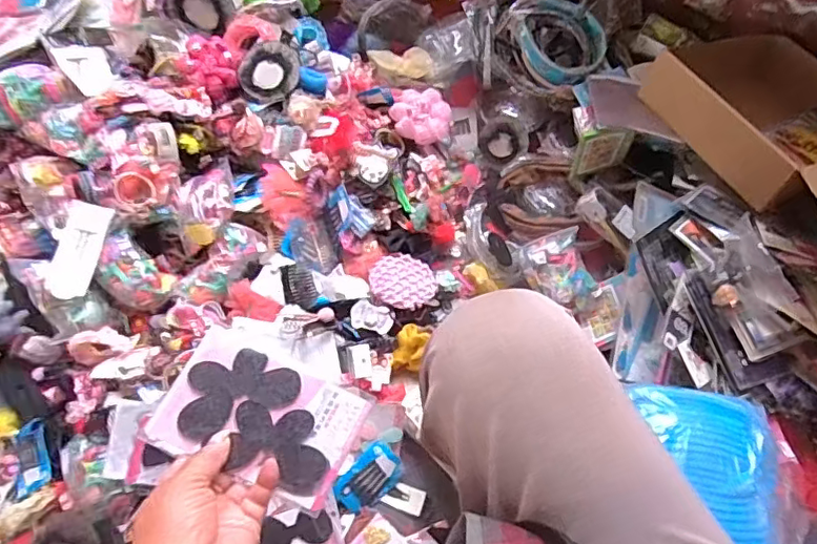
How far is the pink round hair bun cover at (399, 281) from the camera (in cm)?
86.6
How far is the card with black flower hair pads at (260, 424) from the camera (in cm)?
45.2
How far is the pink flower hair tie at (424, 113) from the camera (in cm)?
95.5
